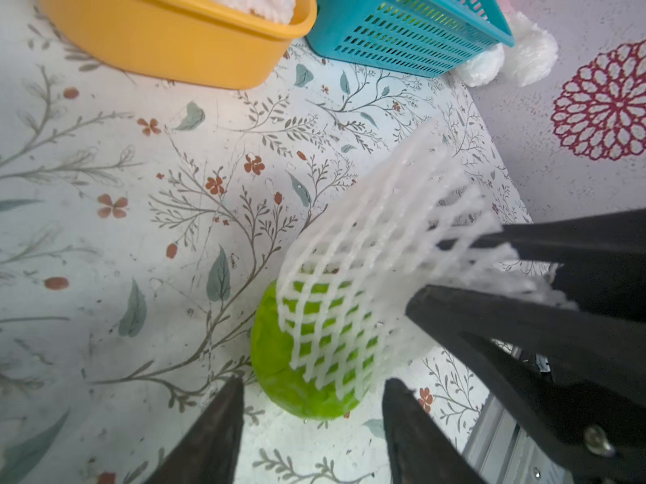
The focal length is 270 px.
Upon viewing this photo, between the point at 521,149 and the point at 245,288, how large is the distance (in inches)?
24.64

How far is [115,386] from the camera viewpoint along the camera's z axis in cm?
11.9

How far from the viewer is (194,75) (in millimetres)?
172

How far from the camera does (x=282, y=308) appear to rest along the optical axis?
0.12 metres

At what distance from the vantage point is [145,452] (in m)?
0.12

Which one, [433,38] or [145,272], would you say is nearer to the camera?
[145,272]

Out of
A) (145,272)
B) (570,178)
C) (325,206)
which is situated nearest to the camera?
(145,272)

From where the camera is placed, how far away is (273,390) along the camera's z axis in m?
0.12

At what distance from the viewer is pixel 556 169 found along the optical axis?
0.53 meters

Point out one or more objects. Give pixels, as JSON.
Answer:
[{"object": "foam net", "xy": [368, 251]}]

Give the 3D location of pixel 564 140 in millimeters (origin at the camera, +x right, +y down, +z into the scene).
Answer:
(446, -177, 509)

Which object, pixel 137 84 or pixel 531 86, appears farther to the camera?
pixel 531 86

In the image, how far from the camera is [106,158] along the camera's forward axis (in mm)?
142

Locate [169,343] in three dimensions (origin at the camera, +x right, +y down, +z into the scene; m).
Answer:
(-0.078, 0.048, 0.135)

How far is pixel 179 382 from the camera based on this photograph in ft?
0.44

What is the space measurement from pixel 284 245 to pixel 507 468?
0.29 metres

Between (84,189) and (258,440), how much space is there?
0.497ft

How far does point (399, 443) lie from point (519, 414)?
0.04 meters
